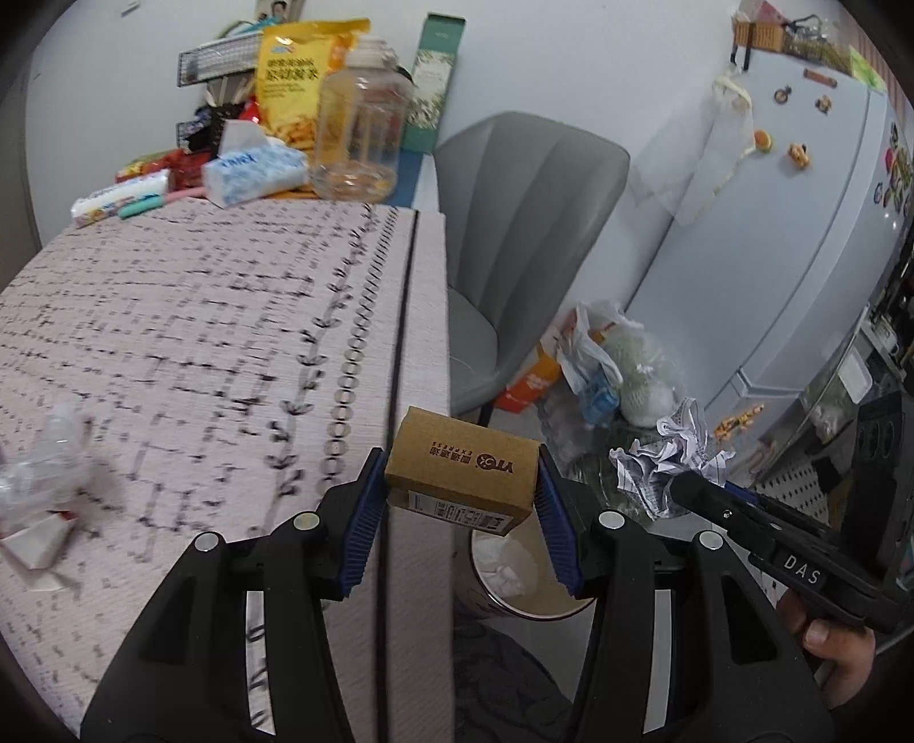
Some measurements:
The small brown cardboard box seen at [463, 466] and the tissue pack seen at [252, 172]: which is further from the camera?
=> The tissue pack
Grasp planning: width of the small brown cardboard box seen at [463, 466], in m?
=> 0.046 m
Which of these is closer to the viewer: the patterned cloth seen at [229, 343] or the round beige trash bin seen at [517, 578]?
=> The patterned cloth
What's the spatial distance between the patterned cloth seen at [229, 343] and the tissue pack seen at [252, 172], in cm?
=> 29.2 cm
